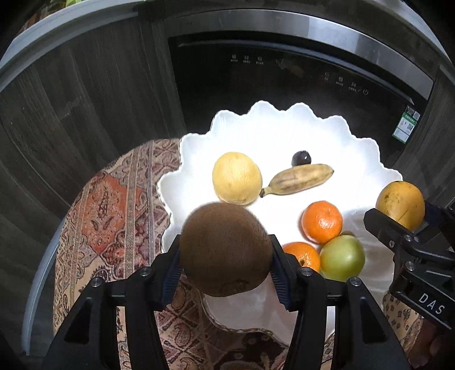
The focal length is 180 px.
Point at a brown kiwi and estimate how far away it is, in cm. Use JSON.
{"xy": [226, 252], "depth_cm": 8.1}
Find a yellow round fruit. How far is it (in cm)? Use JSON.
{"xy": [236, 176], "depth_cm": 16.9}
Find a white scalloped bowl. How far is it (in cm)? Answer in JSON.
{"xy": [267, 134], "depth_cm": 23.3}
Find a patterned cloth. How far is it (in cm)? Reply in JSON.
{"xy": [116, 222], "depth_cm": 20.7}
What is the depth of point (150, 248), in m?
0.187
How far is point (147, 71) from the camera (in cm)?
33.7
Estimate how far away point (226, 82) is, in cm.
34.4
